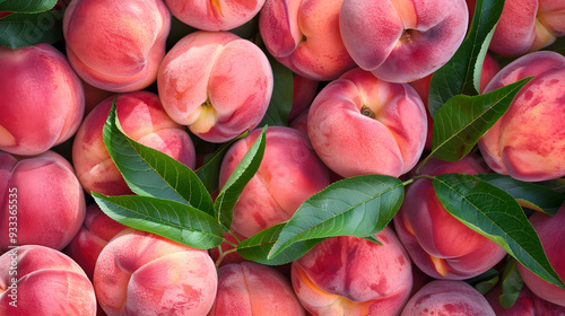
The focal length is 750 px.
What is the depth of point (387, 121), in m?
0.43
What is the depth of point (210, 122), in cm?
44.9
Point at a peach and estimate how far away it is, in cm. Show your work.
Location: (137, 128)
Endpoints: (74, 164), (172, 120)
Size in the image = √((172 - 74)² + (164 - 120)²) = 107 px
True size ≈ 6.5 cm
Distance from the camera = focal length × true size / size in the image = 750 × 6.5 / 107 = 45.6 cm
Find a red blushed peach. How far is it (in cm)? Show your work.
Location: (443, 228)
Endpoints: (422, 168), (461, 279)
Size in the image = √((461 - 422)² + (279 - 168)²) = 118 px
True size ≈ 6.9 cm
Distance from the camera = focal length × true size / size in the image = 750 × 6.9 / 118 = 43.9 cm
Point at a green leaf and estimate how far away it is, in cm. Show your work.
Location: (344, 210)
Endpoints: (269, 253), (403, 187)
Size in the image = √((403 - 269)² + (253 - 187)²) = 149 px
True size ≈ 8.4 cm
Distance from the camera = focal length × true size / size in the image = 750 × 8.4 / 149 = 42.3 cm
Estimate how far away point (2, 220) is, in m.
0.43
